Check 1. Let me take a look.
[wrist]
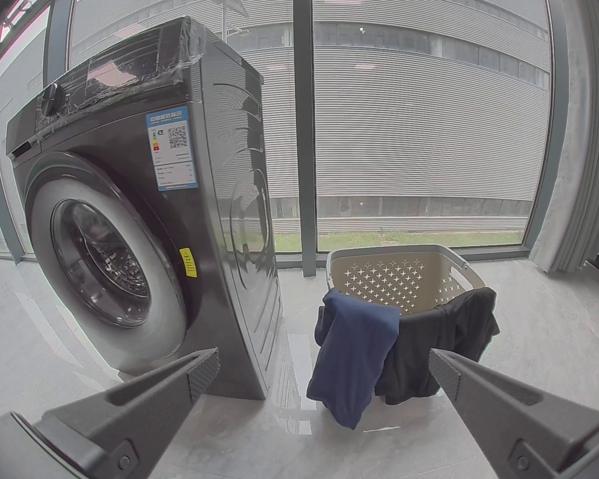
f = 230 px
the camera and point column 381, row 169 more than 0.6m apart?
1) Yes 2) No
1
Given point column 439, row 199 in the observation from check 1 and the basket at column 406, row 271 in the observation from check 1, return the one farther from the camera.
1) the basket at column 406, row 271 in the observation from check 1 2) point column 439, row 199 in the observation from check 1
2
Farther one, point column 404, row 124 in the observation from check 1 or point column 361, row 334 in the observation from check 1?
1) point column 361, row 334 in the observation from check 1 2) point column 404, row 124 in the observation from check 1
2
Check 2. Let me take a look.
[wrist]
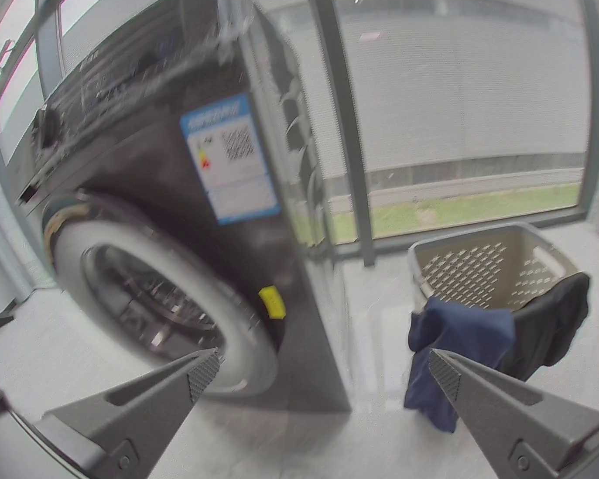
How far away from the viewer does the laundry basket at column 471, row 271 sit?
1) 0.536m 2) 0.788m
1
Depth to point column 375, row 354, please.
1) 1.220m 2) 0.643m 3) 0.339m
2
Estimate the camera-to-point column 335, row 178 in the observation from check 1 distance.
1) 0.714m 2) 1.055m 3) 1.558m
2
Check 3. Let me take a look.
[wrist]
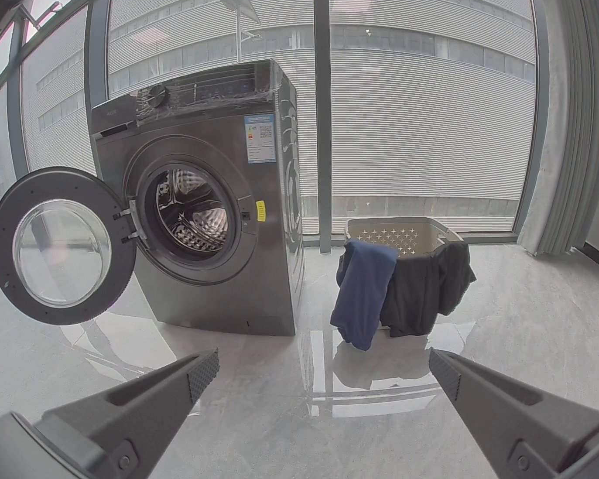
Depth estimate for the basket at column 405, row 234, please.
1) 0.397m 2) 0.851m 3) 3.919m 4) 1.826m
2
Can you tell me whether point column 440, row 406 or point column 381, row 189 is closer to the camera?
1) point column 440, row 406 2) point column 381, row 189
1
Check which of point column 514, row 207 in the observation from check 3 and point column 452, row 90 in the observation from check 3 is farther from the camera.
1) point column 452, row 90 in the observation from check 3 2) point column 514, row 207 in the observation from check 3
2
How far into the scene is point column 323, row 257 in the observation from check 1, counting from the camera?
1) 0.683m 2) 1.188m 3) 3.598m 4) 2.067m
2
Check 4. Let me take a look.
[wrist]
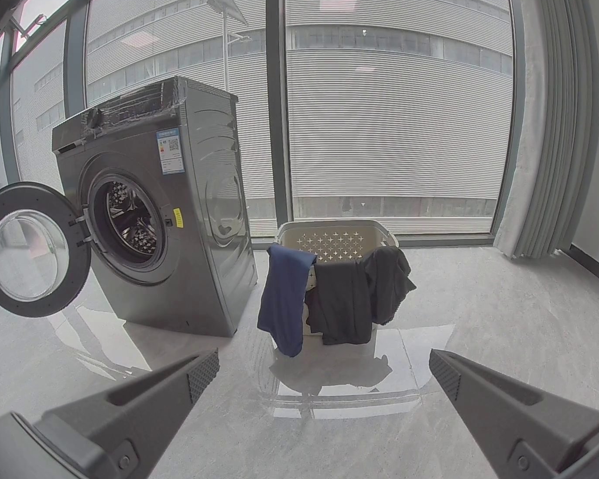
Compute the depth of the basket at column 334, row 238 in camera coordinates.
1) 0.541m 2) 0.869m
2
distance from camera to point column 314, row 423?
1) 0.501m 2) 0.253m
1
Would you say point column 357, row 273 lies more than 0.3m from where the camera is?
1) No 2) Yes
2
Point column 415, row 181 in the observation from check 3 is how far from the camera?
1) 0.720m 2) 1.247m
2
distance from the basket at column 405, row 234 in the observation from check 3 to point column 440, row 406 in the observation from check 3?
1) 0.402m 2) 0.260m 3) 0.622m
3
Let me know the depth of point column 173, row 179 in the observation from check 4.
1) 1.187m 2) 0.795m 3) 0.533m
3
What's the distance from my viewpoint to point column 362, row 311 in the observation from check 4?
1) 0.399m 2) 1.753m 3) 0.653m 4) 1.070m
3
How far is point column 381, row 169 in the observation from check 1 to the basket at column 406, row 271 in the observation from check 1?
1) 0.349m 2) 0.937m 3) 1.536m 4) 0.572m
4
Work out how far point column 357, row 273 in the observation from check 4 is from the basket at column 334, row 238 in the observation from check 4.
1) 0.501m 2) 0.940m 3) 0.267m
3
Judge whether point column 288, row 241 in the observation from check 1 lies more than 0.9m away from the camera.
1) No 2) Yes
2
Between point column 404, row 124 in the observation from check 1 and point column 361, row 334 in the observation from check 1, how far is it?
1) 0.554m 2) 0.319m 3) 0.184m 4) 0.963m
4
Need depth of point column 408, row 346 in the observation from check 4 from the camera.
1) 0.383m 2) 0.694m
2
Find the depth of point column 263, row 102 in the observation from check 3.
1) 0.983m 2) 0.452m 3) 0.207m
2
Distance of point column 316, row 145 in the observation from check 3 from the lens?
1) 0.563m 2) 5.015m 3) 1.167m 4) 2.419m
3
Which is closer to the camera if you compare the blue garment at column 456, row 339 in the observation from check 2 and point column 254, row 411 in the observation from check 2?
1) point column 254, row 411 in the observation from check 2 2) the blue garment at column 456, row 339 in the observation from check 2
2
